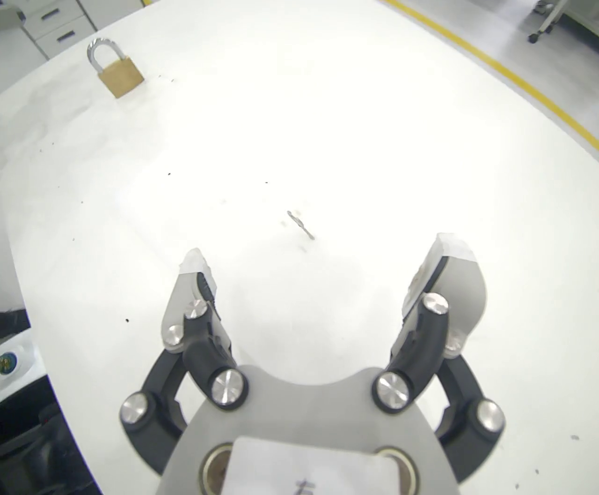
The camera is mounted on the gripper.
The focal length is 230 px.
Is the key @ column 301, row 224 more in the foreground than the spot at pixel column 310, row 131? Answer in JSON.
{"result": true}
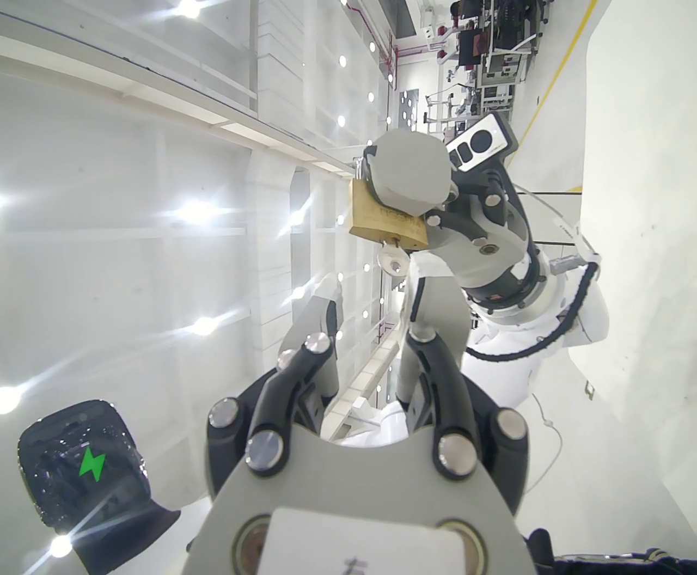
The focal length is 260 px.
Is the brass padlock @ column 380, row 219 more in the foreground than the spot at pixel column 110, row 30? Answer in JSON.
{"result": true}
